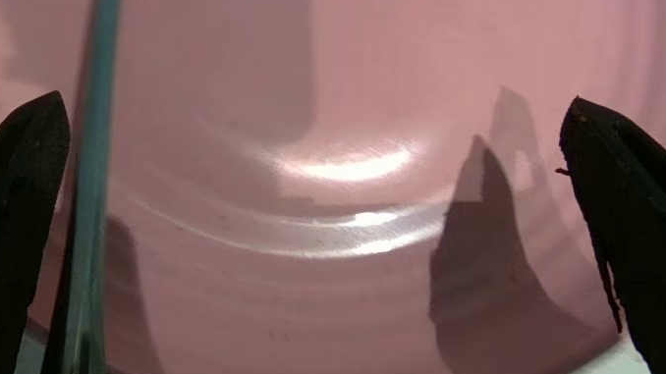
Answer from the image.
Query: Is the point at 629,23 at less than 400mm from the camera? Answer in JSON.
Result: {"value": true}
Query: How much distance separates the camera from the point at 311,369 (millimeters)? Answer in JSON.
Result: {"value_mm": 128}
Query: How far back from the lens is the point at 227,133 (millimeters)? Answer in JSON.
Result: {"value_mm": 136}
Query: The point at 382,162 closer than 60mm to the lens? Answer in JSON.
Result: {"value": false}
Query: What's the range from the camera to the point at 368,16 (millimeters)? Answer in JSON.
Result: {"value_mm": 149}
